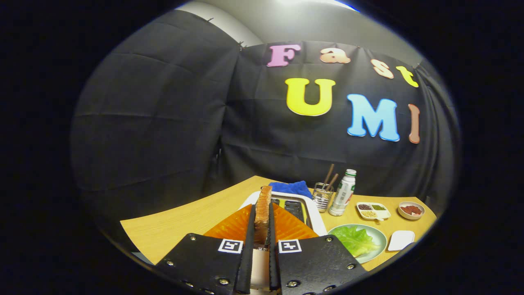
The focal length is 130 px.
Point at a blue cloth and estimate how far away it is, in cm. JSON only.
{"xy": [292, 187], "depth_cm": 52.3}
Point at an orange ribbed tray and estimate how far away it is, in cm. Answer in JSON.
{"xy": [231, 225], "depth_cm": 8.9}
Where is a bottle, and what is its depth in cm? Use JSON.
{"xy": [343, 194], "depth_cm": 39.6}
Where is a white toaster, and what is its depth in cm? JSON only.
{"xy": [313, 212], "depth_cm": 18.0}
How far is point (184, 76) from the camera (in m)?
0.587
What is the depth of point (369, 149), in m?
0.618
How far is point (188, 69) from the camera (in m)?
0.594
